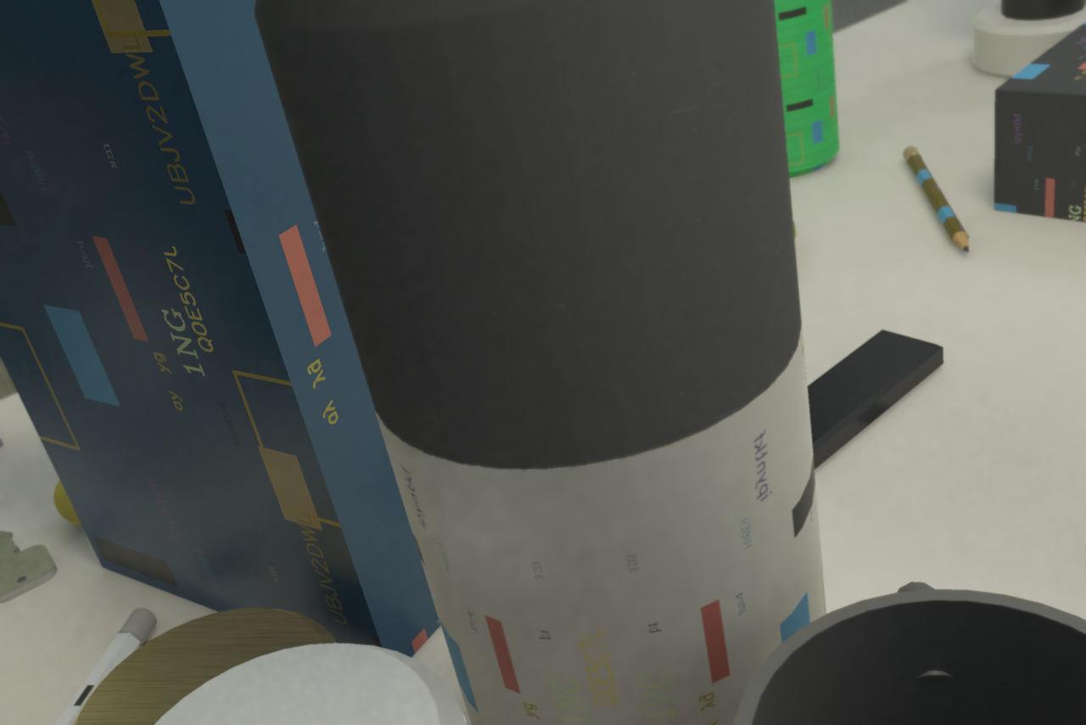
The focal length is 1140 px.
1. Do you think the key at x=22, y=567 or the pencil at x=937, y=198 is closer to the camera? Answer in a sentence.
Looking at the key at x=22, y=567 and the pencil at x=937, y=198, the camera sits closer to the key.
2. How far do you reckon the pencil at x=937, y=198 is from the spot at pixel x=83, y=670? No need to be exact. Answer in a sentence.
The direct distance between the pencil at x=937, y=198 and the spot at pixel x=83, y=670 works out to 47 centimeters.
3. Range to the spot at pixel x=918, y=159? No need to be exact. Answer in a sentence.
The spot at pixel x=918, y=159 has a depth from the camera of 66 centimeters.
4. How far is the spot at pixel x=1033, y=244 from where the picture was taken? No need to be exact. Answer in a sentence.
The distance from the camera to the spot at pixel x=1033, y=244 comes out to 56 centimeters.
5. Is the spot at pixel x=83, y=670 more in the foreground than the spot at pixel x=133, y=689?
nope
